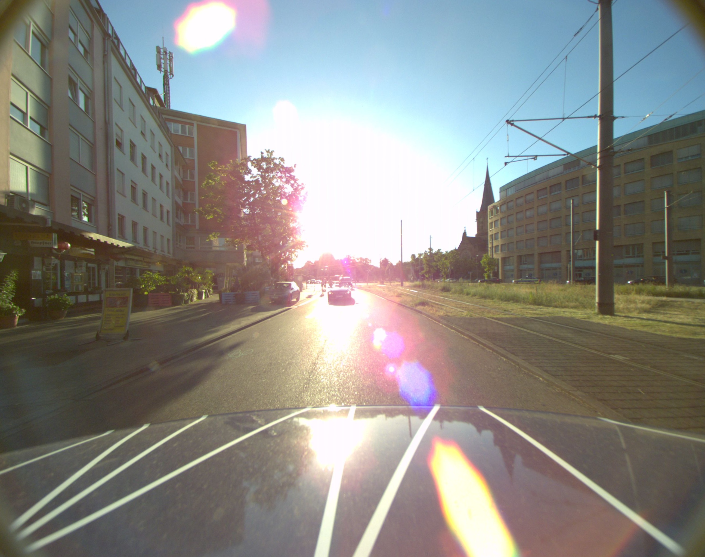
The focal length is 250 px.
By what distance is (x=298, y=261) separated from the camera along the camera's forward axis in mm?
38571

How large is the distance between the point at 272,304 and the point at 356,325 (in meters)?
9.78

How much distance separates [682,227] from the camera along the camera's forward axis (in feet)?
125

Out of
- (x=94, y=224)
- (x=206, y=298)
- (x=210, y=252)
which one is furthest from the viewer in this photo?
(x=210, y=252)

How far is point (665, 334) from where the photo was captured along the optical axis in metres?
6.56

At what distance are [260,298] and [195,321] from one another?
704 cm

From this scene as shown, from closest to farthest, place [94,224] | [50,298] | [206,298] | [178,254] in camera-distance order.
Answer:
[50,298] < [94,224] < [206,298] < [178,254]

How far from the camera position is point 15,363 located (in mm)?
5324

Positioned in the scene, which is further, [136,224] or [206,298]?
[206,298]

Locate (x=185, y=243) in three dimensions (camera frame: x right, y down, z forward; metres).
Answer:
(-21.17, -4.78, 31.20)

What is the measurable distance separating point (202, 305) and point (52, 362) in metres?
11.8

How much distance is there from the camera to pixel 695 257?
123 ft

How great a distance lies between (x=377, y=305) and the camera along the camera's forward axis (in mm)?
15451

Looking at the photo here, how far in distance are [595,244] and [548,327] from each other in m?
3.85

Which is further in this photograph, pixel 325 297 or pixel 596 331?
pixel 325 297

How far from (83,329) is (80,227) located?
7215 mm

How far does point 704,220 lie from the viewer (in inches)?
1434

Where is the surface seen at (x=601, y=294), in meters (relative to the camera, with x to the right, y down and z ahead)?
(8.71, 0.48, 8.70)

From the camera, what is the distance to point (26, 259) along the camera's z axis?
31.1ft

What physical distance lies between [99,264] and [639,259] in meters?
68.8

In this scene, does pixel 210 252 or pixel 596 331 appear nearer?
pixel 596 331

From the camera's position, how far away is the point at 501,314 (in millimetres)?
10732

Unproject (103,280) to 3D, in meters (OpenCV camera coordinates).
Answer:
(-14.42, -0.04, 14.24)
